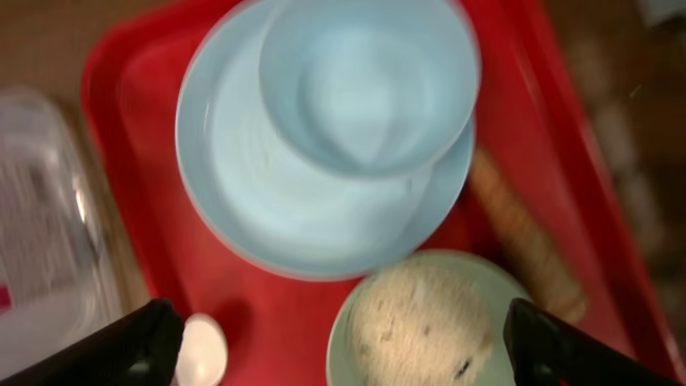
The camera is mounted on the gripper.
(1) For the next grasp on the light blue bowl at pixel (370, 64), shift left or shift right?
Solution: right
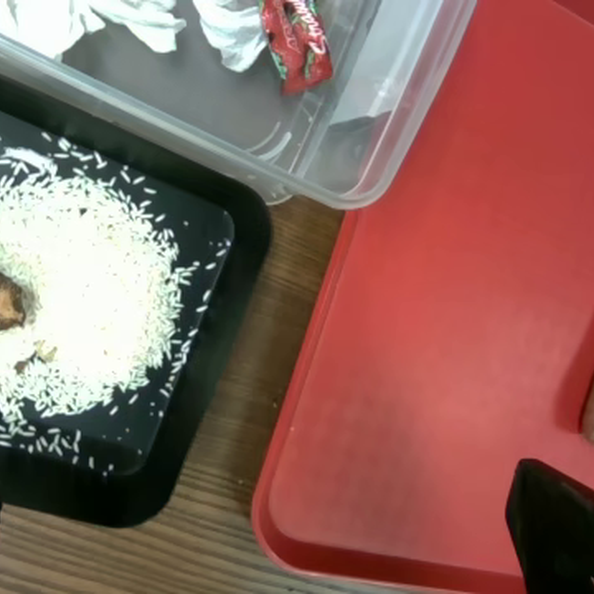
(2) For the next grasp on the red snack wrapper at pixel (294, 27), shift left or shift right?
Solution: right
